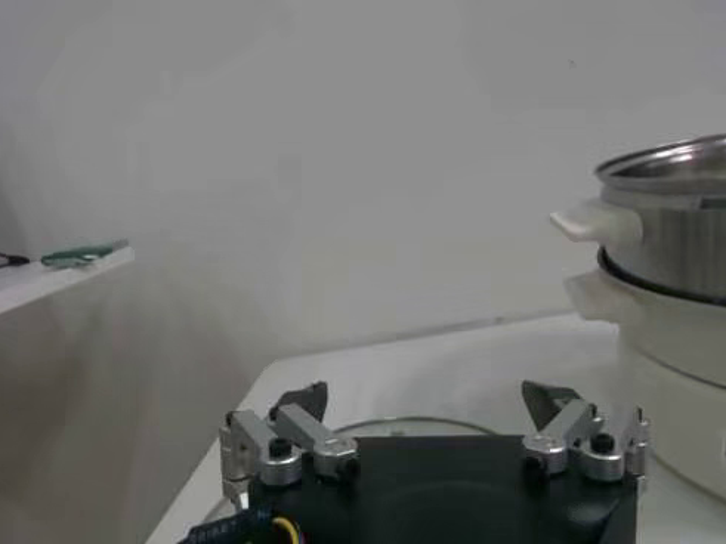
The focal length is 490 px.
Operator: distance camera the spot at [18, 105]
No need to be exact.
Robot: Approximately 68 centimeters
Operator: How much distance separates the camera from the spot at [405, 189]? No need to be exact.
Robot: Approximately 65 centimeters
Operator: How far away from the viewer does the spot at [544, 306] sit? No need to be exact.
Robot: Approximately 66 centimeters
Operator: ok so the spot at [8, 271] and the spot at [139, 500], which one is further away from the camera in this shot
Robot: The spot at [139, 500]
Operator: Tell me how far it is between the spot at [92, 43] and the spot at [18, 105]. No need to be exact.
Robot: Approximately 14 centimeters
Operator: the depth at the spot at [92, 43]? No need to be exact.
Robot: Approximately 65 centimeters
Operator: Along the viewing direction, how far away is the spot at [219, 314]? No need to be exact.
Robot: Approximately 73 centimeters
